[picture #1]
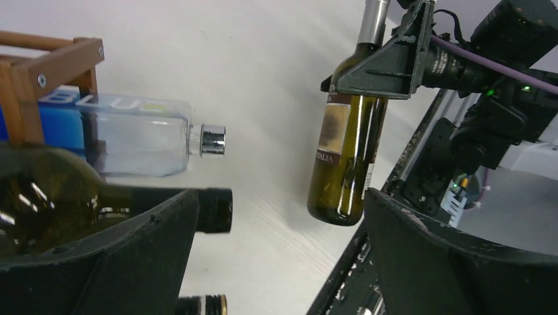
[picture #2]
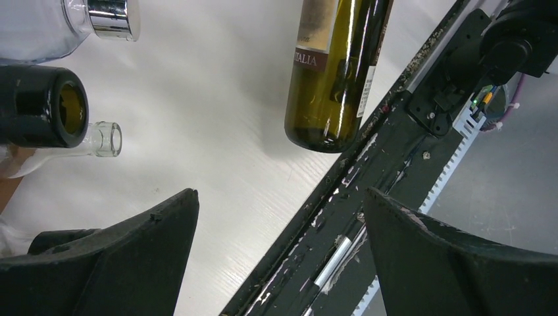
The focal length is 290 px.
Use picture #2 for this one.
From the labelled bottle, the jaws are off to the right as seen in the photo.
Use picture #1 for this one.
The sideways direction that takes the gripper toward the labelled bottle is left.
